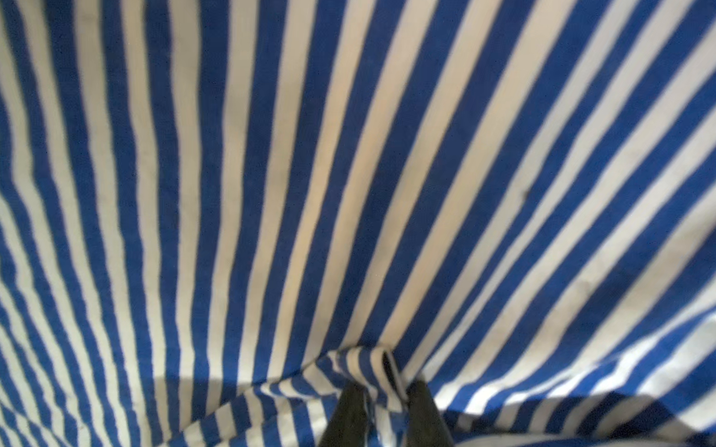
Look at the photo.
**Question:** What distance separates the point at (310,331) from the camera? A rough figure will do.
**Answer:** Approx. 4 inches.

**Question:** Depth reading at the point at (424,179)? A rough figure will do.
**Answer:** Approx. 3 inches.

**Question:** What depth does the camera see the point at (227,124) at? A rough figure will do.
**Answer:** Approx. 3 inches.

